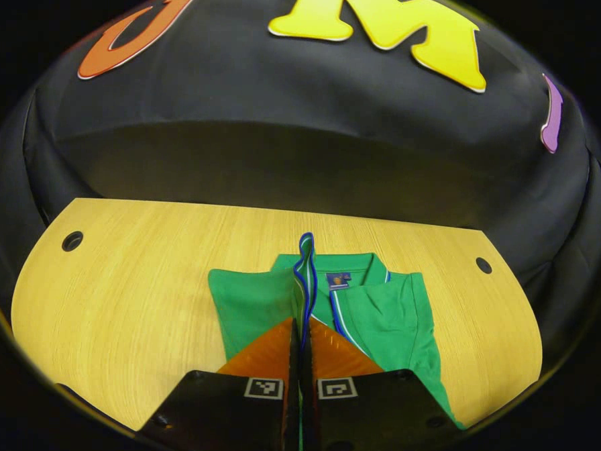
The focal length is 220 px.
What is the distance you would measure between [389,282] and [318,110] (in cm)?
27.2

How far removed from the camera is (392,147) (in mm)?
273

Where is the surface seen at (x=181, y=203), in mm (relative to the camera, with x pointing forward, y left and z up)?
(339, 212, 47)

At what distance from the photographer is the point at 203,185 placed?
1.023ft

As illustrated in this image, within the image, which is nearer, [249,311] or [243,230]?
[249,311]

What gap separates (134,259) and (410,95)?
0.46 metres

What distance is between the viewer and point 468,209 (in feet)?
1.21

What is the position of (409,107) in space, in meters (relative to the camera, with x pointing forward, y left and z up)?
(0.226, -0.149, 0.187)

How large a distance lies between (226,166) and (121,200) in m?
0.25

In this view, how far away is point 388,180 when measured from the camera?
319 millimetres

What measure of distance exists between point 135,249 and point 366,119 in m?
0.39

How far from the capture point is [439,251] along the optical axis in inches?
13.51

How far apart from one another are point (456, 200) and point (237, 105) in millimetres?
436

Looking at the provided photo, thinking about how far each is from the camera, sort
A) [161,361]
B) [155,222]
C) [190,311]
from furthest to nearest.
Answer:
[155,222], [190,311], [161,361]

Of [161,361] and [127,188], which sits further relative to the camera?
[127,188]

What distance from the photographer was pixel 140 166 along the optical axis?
0.876 feet

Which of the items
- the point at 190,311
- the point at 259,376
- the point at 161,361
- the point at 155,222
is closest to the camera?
the point at 259,376

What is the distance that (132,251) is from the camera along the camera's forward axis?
0.24m

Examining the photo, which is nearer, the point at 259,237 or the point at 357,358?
the point at 357,358

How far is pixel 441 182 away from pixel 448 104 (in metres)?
0.17

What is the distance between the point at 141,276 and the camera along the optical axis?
0.713 ft

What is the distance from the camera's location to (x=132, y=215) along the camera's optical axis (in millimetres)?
293

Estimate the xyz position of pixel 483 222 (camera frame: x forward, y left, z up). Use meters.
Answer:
(0.401, -0.468, 0.014)
